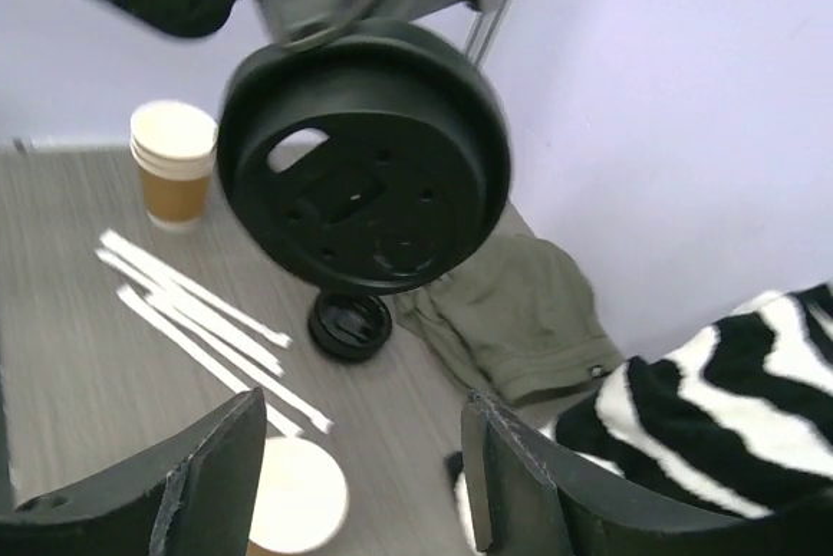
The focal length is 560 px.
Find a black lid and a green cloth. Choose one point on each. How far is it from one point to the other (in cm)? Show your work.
Black lid: at (349, 326), depth ≈ 60.6 cm
Green cloth: at (509, 321), depth ≈ 68.4 cm
Gap in the image plane ≈ 19.0 cm
Depth gap = 68.4 − 60.6 = 7.8 cm
Distance = √(gap in the image plane² + depth gap²) = √(19.0² + 7.8²) = 20.5 cm
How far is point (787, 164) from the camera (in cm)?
55.0
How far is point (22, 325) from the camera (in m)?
0.530
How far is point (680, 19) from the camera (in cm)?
62.0
